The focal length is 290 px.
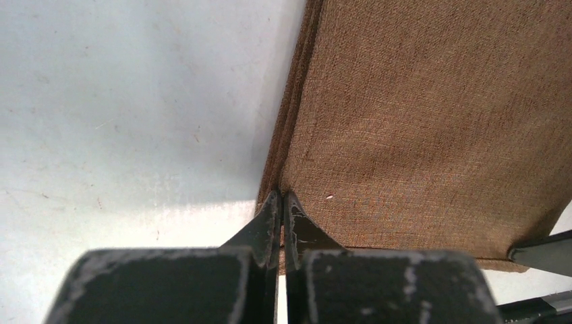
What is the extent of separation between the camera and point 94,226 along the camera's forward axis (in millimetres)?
133

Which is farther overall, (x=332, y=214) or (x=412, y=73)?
(x=332, y=214)

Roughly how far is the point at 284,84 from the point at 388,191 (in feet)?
0.30

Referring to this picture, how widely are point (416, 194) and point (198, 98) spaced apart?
0.14 meters

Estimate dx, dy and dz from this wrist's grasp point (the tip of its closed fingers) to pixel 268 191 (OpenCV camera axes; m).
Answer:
(-0.009, -0.003, 0.002)

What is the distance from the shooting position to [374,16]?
0.422 ft

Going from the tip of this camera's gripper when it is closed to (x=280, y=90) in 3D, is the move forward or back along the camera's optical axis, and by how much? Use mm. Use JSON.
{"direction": "back", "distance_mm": 18}

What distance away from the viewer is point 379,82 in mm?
142

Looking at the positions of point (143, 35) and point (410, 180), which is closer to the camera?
point (143, 35)

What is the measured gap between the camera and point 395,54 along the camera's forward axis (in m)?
0.14

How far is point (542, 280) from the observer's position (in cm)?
30.8

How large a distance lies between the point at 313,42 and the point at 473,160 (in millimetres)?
125

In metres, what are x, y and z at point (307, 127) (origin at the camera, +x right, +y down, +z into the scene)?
(0.010, -0.018, 0.142)

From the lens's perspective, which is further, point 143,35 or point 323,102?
point 323,102

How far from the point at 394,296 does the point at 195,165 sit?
0.387 feet

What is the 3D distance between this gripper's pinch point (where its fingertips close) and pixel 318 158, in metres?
0.03

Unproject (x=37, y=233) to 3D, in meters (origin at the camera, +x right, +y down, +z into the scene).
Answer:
(-0.111, 0.031, 0.127)

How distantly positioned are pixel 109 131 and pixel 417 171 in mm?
159

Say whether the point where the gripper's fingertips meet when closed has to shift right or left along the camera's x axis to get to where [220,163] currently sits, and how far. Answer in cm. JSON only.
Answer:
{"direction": "left", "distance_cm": 3.0}

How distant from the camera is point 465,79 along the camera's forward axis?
152 mm

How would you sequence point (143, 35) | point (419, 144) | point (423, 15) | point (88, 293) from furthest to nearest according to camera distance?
point (419, 144)
point (423, 15)
point (143, 35)
point (88, 293)

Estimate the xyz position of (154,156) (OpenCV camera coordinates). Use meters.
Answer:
(-0.059, -0.003, 0.127)

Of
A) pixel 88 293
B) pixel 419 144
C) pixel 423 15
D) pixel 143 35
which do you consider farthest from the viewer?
pixel 419 144

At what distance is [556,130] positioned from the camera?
0.18 metres

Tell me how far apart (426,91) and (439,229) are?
0.326 ft

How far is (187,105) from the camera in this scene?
122mm

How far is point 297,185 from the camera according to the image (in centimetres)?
15.4
